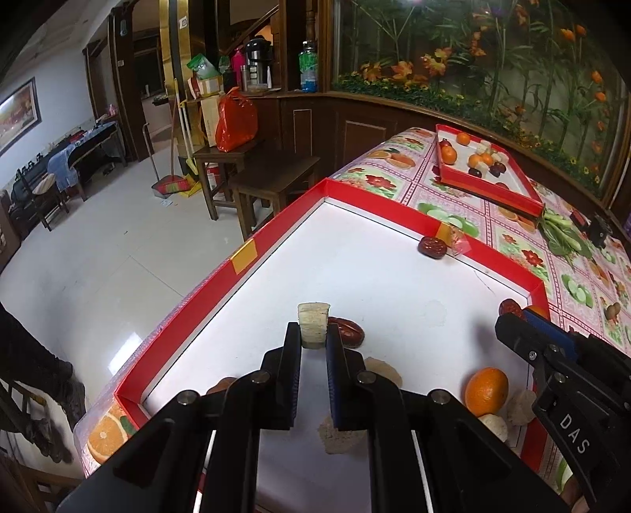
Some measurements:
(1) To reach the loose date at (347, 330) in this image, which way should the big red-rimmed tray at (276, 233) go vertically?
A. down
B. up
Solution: A. down
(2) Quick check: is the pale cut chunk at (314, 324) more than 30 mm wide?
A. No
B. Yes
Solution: A. No
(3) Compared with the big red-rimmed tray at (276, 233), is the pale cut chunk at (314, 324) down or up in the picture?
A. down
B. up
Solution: A. down
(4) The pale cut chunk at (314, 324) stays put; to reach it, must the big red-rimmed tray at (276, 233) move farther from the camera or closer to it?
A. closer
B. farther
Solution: A. closer
